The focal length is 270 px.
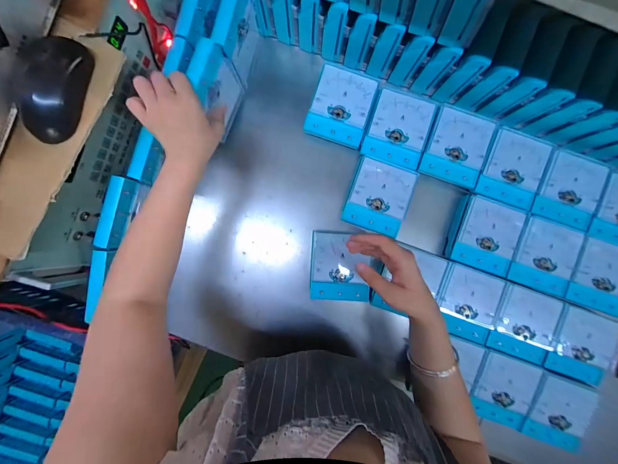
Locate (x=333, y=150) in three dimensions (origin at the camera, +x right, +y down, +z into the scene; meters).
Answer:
(0.041, -0.141, 0.467)

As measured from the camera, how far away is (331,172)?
469 mm

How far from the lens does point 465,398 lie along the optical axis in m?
0.33

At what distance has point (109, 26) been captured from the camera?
33.3cm

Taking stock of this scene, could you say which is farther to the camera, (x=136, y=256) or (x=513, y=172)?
(x=513, y=172)

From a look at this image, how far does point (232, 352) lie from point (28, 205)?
0.34 m

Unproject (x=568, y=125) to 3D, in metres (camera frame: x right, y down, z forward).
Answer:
(0.411, -0.169, 0.428)

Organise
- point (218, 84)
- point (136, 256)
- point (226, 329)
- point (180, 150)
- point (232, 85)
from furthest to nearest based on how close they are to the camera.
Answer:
point (226, 329) → point (232, 85) → point (218, 84) → point (180, 150) → point (136, 256)

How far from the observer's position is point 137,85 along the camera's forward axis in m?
0.32

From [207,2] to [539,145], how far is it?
555 millimetres

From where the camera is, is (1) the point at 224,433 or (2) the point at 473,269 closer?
(1) the point at 224,433

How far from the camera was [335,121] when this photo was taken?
1.459 ft

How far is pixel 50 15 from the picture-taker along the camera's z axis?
29.7 cm

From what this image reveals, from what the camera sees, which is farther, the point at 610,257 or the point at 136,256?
the point at 610,257

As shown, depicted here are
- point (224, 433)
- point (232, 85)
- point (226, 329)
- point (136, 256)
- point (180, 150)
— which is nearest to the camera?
point (224, 433)

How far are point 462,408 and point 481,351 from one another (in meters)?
0.14

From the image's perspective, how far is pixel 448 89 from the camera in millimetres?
443

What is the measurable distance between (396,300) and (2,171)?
18.65 inches

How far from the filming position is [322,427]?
0.797ft

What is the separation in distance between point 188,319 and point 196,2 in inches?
18.99

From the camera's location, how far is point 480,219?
17.43 inches

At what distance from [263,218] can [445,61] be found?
1.205ft

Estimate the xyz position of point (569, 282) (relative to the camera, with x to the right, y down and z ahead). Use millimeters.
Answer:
(425, 83, 441)
